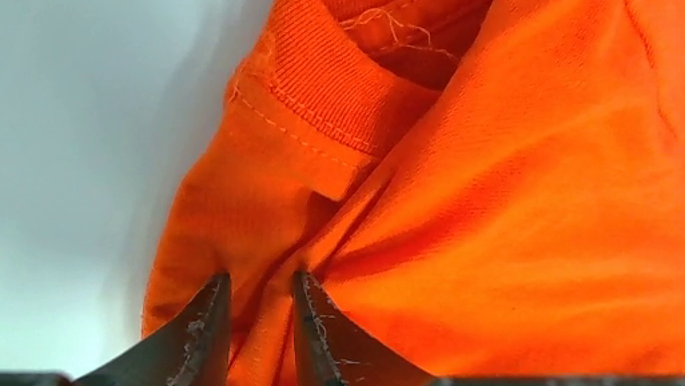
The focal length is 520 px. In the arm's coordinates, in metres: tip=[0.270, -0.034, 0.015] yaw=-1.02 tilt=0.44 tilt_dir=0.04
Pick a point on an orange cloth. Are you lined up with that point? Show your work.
Orange cloth: pixel (450, 136)
Where the gripper would land: (259, 283)
Error right in the image ≈ 0.036 m
Error up in the image ≈ 0.051 m
Image right, in the arm's axes = (cos(yaw), sin(yaw)) = (cos(-1.02), sin(-1.02)) = (0.523, -0.852)
Image up, in the arm's axes = (-sin(yaw), cos(yaw)) = (0.852, 0.523)
Move = error right * image right + error up * image up = 0.036 * (0.523, -0.852) + 0.051 * (0.852, 0.523) = (0.062, -0.004) m
Target = tip + move = (0.270, -0.034) + (0.062, -0.004) = (0.332, -0.038) m
Distance to move = sqrt(0.062^2 + (-0.004)^2) = 0.062 m
Lined up (within 0.02 m)? 0.062 >= 0.02, so no
